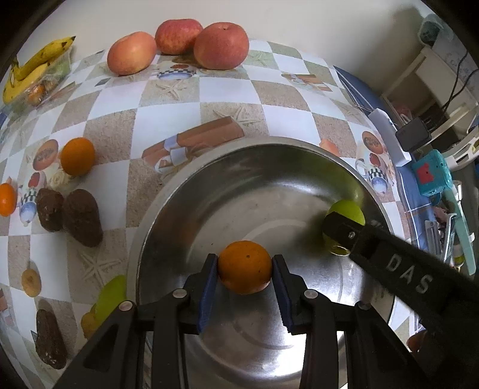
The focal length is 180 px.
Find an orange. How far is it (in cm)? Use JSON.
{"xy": [245, 265], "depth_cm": 10.4}
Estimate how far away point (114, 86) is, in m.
0.148
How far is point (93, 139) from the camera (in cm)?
12.6
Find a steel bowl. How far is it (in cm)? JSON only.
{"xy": [270, 192], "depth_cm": 15.0}
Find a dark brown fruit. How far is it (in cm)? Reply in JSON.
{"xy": [90, 237], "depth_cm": 9.5}
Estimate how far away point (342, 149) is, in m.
0.189
